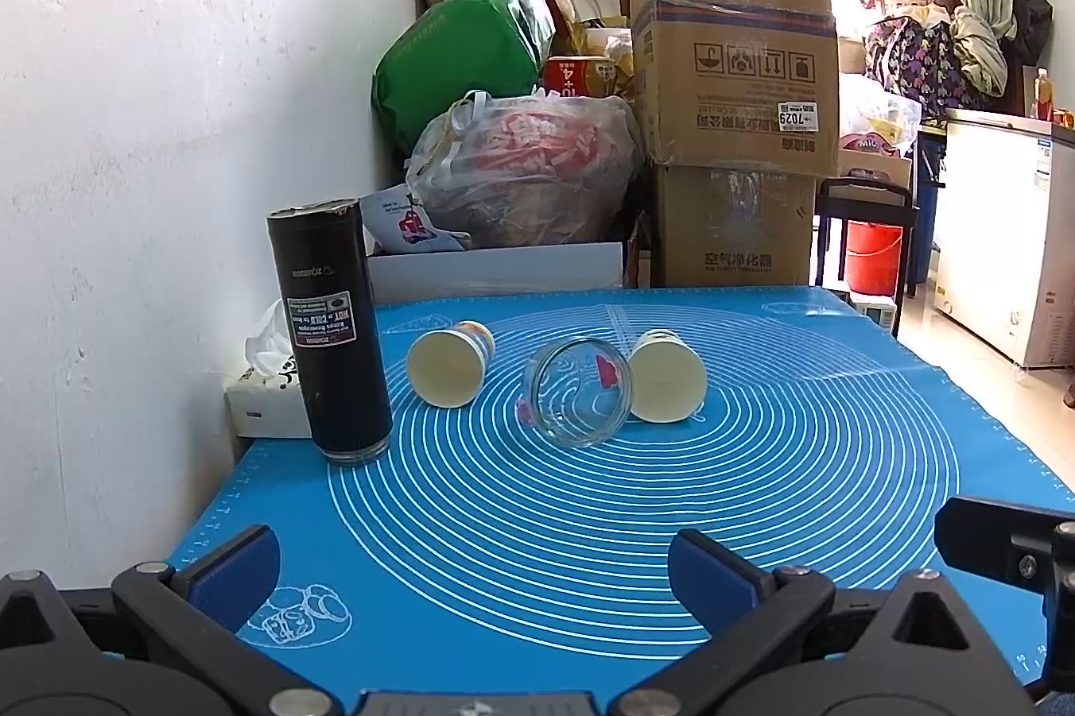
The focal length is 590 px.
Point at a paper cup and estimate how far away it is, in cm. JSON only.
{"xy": [450, 365], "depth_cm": 50.8}
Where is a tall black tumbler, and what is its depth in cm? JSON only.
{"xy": [331, 334], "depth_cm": 39.8}
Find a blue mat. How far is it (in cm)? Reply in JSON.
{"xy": [796, 477], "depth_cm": 37.4}
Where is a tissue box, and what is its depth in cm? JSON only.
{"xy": [267, 389], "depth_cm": 47.4}
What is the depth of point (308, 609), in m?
0.31
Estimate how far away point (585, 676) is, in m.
0.26
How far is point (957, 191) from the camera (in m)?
1.65
